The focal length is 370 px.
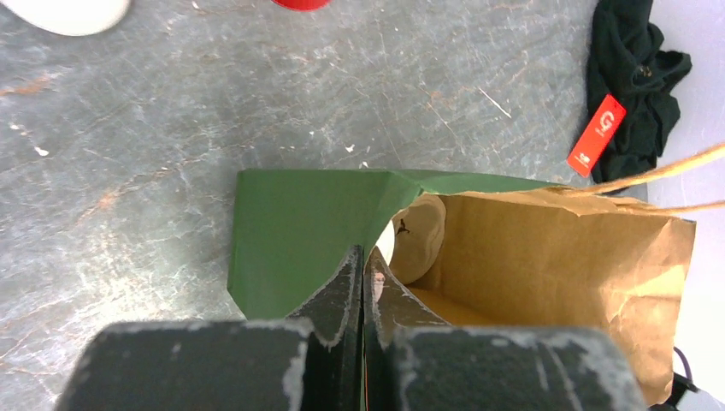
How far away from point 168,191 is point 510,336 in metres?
0.35

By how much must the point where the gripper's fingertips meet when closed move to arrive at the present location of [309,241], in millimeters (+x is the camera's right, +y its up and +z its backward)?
(-29, 0, -43)

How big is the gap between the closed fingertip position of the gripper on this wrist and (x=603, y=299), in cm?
16.2

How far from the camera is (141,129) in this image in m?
0.32

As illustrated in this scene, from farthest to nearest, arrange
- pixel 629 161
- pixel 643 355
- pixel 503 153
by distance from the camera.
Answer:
1. pixel 629 161
2. pixel 503 153
3. pixel 643 355

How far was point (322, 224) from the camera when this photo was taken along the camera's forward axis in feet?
0.59

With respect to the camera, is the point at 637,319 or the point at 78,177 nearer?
the point at 637,319

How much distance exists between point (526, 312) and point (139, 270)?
1.045 feet

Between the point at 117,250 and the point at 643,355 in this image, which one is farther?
the point at 117,250

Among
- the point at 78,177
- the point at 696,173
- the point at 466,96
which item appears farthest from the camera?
the point at 696,173

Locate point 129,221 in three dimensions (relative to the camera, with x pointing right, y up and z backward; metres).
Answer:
(-0.207, -0.013, -0.318)

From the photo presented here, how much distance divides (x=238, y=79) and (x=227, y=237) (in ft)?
0.50

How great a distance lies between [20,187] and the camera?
0.934 ft

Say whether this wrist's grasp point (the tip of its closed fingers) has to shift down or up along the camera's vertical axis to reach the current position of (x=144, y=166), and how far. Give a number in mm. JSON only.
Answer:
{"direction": "up", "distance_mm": 54}

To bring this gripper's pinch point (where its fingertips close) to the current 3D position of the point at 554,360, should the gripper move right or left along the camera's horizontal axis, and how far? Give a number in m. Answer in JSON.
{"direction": "right", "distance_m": 0.018}

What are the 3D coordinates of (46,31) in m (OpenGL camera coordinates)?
(-0.254, 0.138, -0.290)

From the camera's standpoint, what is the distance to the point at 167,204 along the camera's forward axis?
1.084 ft

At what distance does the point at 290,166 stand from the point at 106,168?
0.16m

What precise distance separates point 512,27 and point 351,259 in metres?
0.52

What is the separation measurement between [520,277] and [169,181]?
305 mm

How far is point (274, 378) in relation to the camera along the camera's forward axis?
0.100 feet

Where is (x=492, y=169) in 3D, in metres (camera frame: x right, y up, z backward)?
(0.170, 0.051, -0.508)

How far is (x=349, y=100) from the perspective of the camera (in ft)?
1.34

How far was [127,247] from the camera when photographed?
0.32 metres

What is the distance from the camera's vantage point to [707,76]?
622 millimetres

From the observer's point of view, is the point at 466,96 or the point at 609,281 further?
the point at 466,96

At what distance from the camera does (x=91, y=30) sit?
291 millimetres
